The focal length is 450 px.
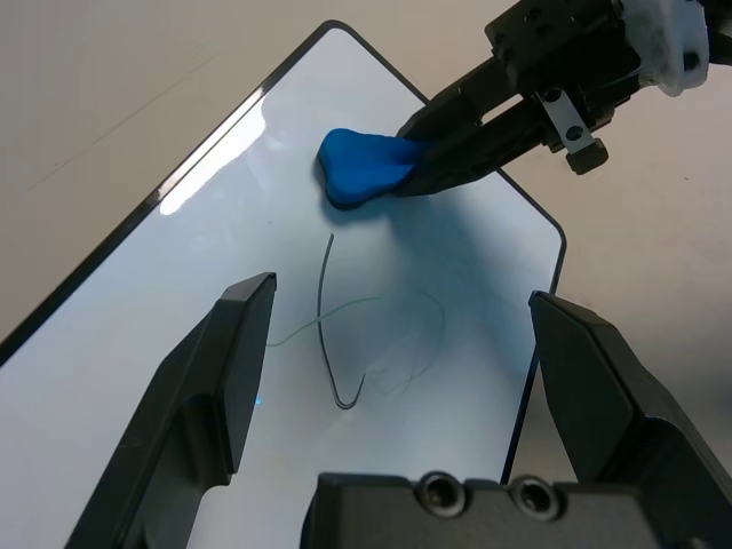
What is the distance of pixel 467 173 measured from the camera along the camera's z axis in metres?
0.230

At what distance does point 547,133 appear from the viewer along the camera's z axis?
0.668ft

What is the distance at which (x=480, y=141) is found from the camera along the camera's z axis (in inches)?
8.48

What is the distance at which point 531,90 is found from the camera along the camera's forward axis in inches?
7.76

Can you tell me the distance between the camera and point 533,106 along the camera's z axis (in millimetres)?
200

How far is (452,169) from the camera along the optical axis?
0.758 ft

